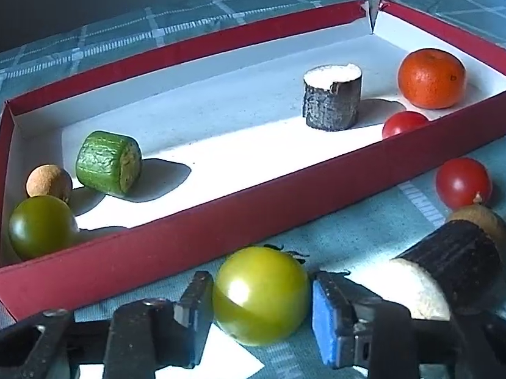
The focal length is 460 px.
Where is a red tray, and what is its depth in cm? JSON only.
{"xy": [234, 171], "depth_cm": 24.4}
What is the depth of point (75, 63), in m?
0.432
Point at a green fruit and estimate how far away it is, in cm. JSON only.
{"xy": [261, 292], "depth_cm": 13.7}
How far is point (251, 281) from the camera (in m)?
0.138
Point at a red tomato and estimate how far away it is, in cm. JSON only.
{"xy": [461, 179], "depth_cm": 19.0}
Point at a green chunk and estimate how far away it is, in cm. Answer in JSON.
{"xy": [108, 160], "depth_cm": 21.7}
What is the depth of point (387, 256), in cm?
18.4
